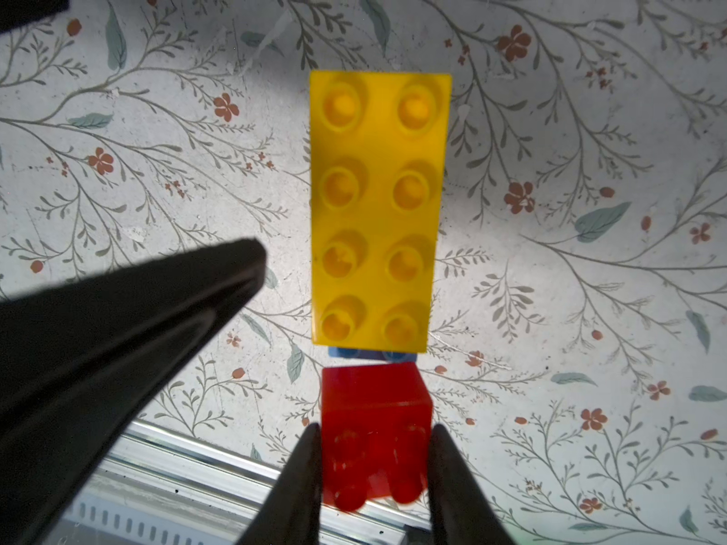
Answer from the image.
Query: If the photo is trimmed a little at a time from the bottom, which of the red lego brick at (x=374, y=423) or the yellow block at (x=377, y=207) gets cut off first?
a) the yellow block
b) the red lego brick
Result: b) the red lego brick
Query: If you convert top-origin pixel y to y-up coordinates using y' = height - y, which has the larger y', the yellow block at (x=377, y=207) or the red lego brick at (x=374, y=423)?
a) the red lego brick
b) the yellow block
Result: b) the yellow block
